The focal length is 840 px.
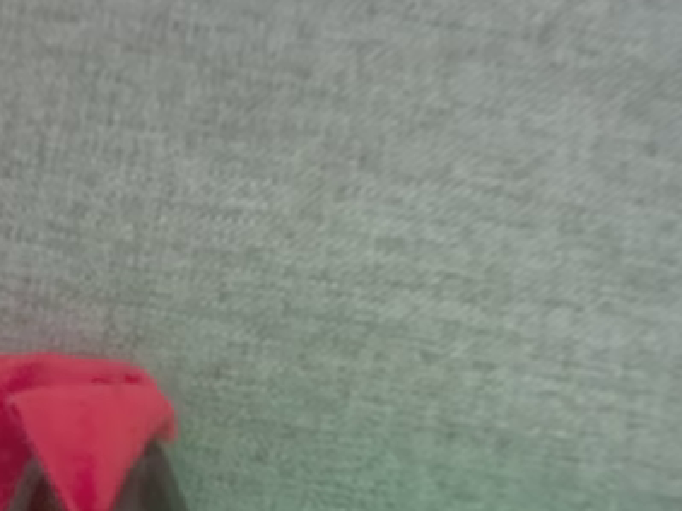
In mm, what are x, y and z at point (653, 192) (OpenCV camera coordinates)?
(37, -7, 121)

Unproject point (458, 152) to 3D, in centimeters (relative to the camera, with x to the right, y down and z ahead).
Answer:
(1.4, -1.3, 11.5)

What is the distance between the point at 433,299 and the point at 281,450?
0.086 ft

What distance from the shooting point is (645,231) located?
0.392 ft

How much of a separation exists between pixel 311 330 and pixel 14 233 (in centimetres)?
3.8

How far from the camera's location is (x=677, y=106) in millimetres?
124

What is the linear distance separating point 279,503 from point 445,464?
0.80 inches

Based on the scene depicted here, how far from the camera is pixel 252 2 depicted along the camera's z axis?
112 millimetres

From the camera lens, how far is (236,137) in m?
0.11

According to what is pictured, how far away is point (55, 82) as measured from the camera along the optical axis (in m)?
0.10

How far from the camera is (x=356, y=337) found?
0.11 metres

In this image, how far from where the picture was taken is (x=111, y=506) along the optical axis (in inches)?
3.14

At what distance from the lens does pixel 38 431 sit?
82 millimetres

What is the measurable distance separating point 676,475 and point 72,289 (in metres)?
0.08

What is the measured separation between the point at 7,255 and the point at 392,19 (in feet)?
0.19

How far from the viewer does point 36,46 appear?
103 millimetres

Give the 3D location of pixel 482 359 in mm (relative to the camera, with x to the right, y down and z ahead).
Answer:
(16, 13, 110)

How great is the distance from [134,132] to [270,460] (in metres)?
0.04
